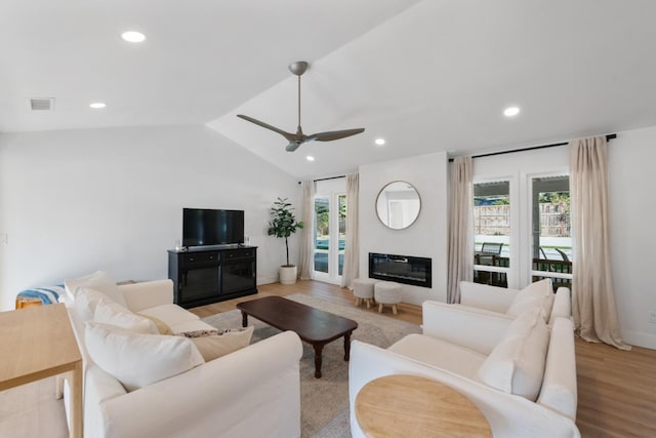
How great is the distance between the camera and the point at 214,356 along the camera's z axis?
4.96 feet

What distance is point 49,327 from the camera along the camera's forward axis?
5.43 feet

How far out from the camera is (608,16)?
201cm

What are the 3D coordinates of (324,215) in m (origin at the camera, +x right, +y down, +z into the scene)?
(-0.08, -0.07, 6.52)

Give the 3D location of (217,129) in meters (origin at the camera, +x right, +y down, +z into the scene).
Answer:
(-2.07, -1.68, 5.25)

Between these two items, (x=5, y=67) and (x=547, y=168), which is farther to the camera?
(x=547, y=168)

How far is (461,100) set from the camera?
3.14m

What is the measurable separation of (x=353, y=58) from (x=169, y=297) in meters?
3.27

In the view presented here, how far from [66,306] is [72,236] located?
2.41 meters

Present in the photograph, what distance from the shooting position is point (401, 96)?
3.25m

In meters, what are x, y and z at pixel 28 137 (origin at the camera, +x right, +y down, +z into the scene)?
(-3.82, -1.03, 3.55)

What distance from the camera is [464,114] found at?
3367mm

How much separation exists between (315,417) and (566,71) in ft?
11.7

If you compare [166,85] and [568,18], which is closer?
[568,18]

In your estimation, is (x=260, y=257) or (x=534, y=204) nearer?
(x=534, y=204)

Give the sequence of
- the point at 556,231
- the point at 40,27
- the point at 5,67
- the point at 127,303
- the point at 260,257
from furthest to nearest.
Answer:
the point at 260,257 → the point at 556,231 → the point at 127,303 → the point at 5,67 → the point at 40,27

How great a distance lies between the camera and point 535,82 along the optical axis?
270 cm

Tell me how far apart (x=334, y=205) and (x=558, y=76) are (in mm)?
4332

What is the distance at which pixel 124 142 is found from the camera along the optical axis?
4.26 m

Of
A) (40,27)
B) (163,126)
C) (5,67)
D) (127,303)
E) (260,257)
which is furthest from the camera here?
(260,257)

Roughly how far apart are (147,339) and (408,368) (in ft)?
4.24

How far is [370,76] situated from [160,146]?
11.9 feet

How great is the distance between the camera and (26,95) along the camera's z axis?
248 centimetres
